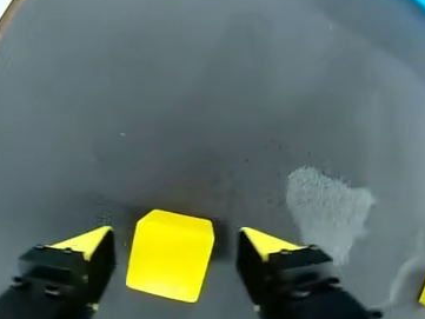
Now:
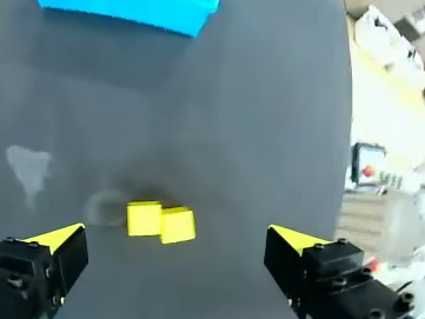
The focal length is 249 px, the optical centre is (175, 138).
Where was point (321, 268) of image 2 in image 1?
on the gripper
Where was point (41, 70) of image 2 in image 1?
[344, 29]
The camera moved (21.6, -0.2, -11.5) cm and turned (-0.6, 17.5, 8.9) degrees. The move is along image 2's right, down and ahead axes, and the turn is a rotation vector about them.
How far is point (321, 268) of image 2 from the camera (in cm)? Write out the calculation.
In image 1: it moves with the camera, so can't triangulate
Depth ≈ 6.7 cm
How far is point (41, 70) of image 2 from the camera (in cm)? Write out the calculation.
In image 1: (344, 29)
Lens distortion: too large to triangulate
Depth ≈ 26.1 cm
